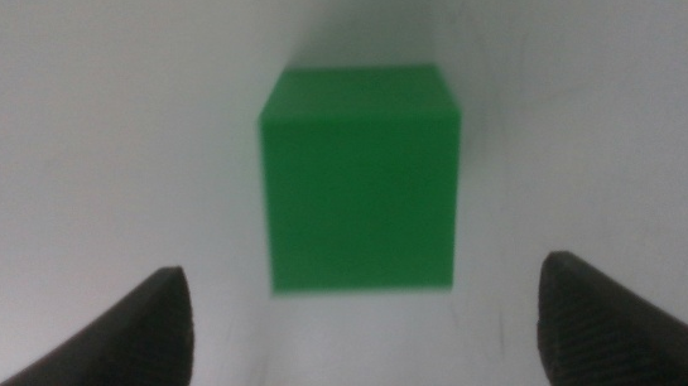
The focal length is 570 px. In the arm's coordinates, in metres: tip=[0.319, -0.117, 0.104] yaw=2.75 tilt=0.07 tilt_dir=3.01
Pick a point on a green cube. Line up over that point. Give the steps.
Green cube: at (361, 178)
Going straight down, the gripper lands at: (360, 248)
Offset right in the image ~ 0.001 m
Offset up in the image ~ 0.019 m
Image right, in the arm's axes = (cos(yaw), sin(yaw)) = (cos(2.75), sin(2.75)) = (-0.924, 0.382)
Image up, in the arm's axes = (-sin(yaw), cos(yaw)) = (-0.382, -0.924)
Move = offset right * image right + offset up * image up = 0.001 * (-0.924, 0.382) + 0.019 * (-0.382, -0.924) = (-0.008, -0.017) m
Goal = tip + move = (0.319, -0.117) + (-0.008, -0.017) = (0.311, -0.134) m
Length of the move = sqrt((-0.008)**2 + (-0.017)**2) = 0.019 m
Lined up to begin with (within 0.02 m)? 0.019 < 0.02, so yes
